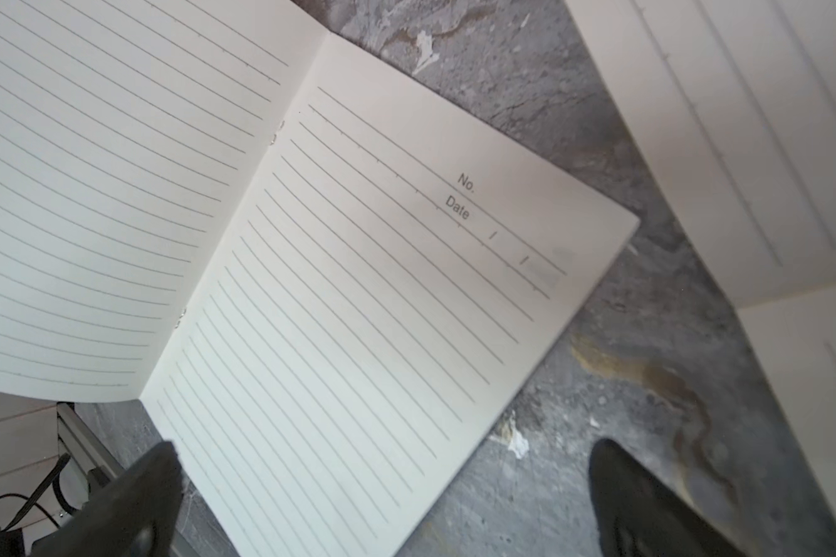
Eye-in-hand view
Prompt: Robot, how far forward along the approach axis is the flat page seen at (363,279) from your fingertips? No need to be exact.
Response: 8 centimeters

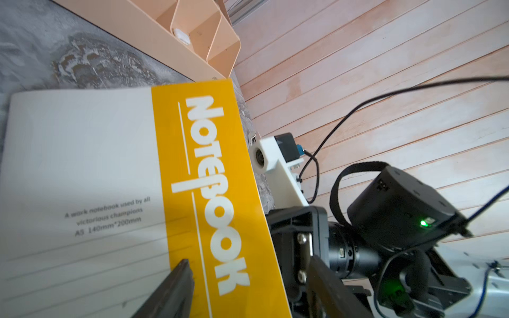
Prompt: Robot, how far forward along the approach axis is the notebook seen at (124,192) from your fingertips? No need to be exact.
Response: 2 centimeters

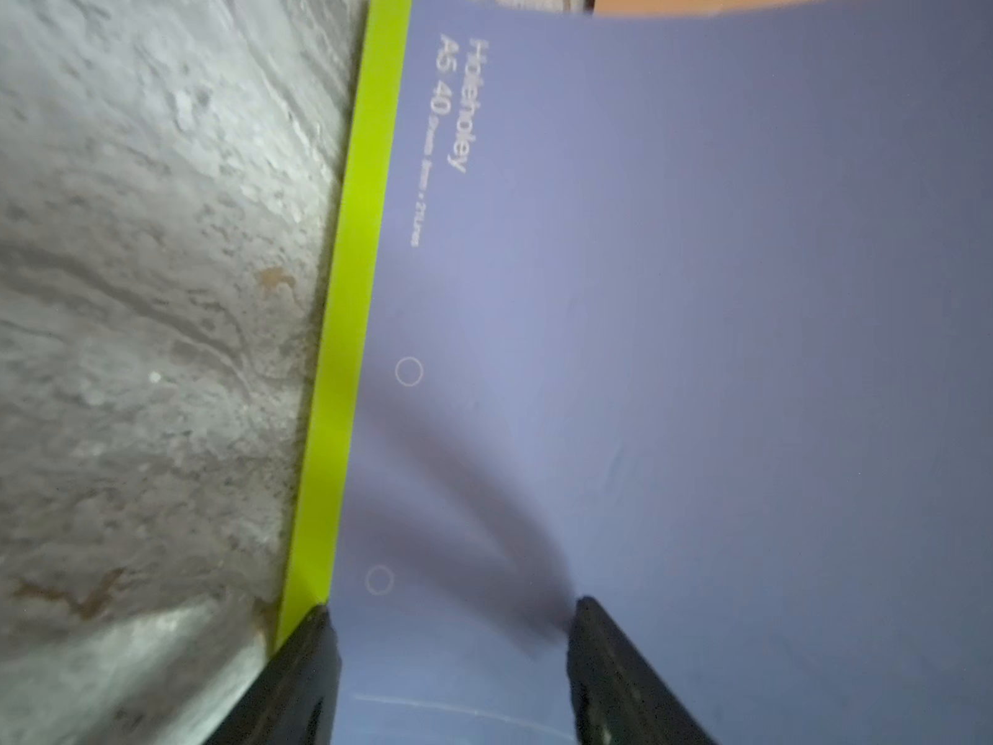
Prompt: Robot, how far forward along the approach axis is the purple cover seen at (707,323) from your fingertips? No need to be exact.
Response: 3 centimeters

